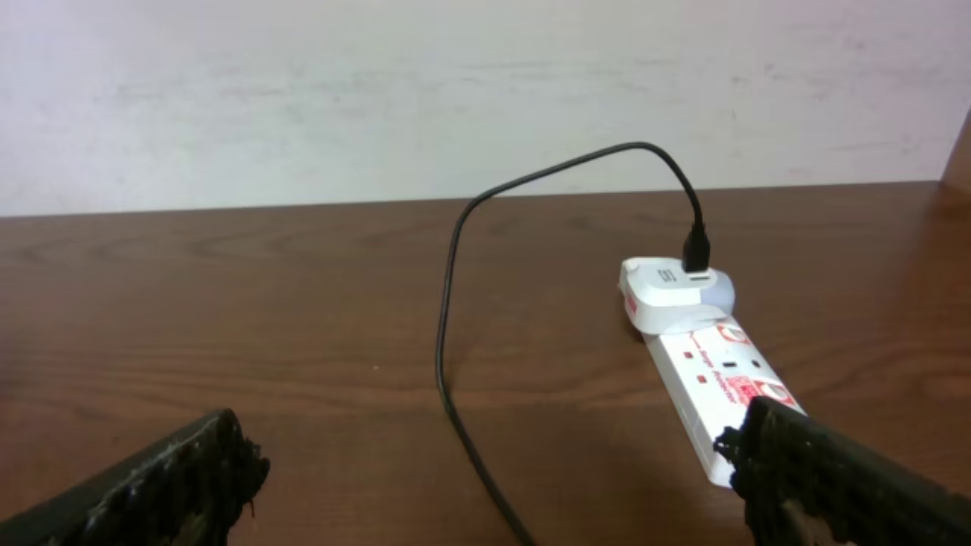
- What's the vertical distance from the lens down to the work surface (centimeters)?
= 24
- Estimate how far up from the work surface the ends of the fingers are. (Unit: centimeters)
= 17
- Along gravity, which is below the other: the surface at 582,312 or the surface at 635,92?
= surface at 582,312
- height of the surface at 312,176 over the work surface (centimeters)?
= 4
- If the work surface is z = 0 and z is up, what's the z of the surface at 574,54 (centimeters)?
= 16
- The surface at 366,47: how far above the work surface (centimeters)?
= 18
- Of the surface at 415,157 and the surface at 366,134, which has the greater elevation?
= surface at 366,134
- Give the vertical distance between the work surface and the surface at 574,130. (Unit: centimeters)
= 8
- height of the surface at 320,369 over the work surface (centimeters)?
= 0
